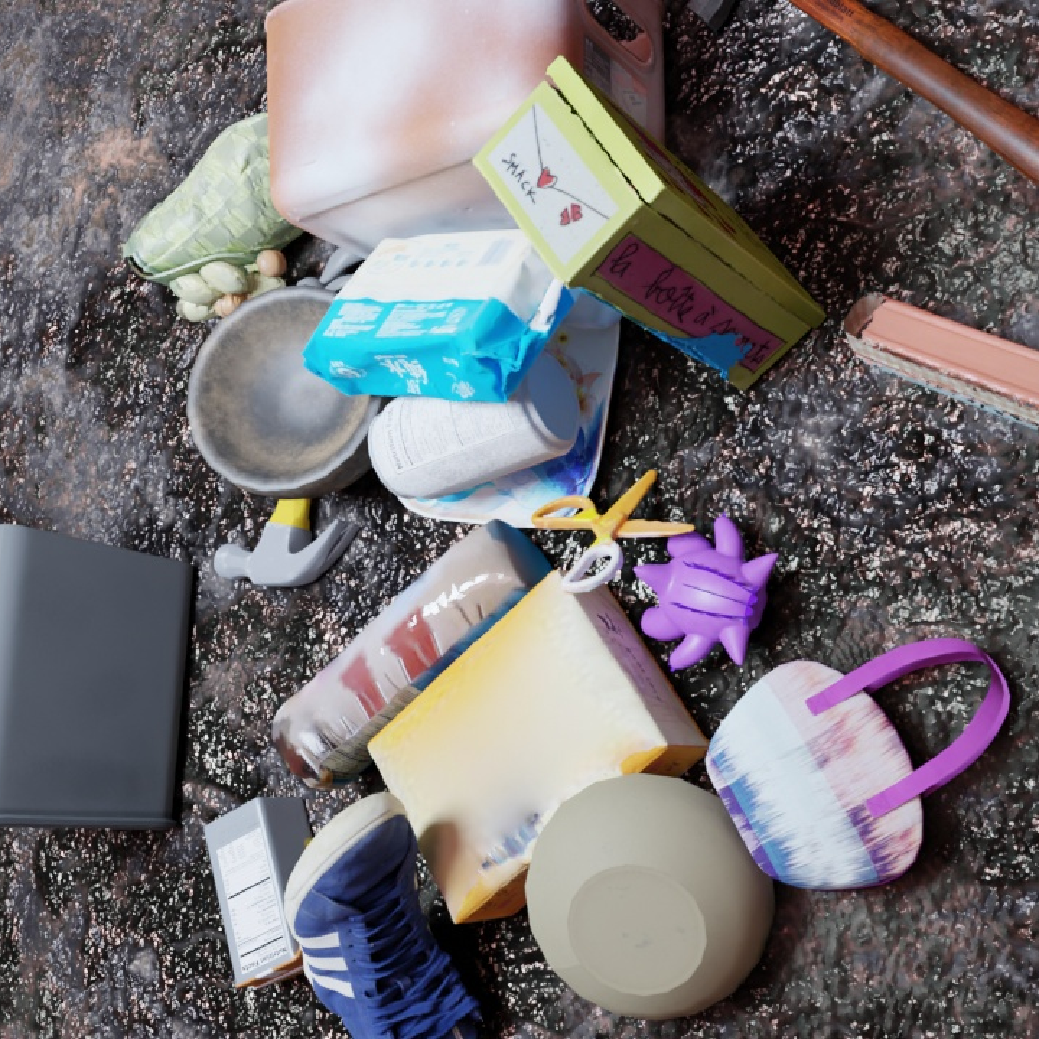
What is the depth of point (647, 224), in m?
0.760
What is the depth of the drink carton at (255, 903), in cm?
98.7
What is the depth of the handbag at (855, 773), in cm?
76.3
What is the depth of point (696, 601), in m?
0.805
